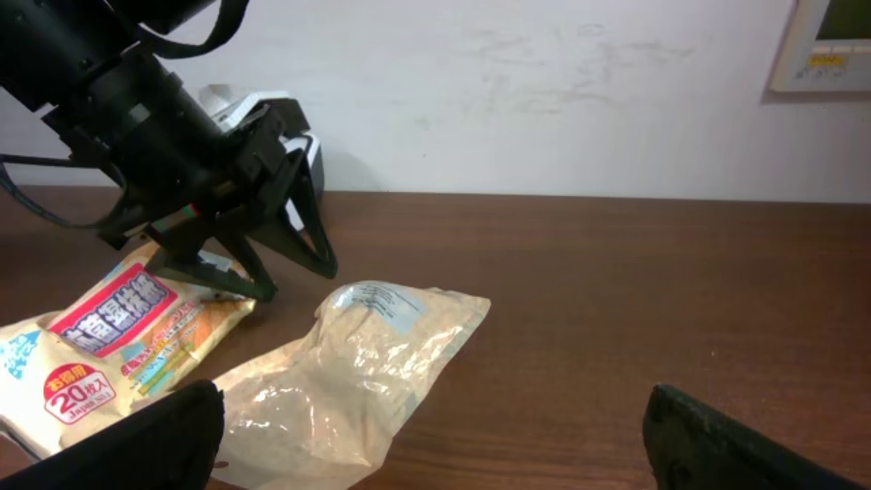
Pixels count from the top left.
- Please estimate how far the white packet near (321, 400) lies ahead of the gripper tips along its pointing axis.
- About 14.6 cm, forward only.
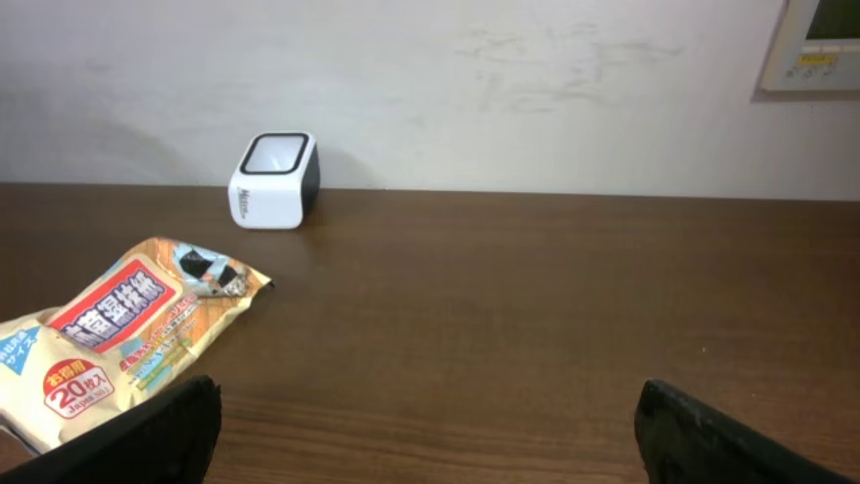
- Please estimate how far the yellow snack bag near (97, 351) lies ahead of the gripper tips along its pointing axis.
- About 16.8 cm, forward only.
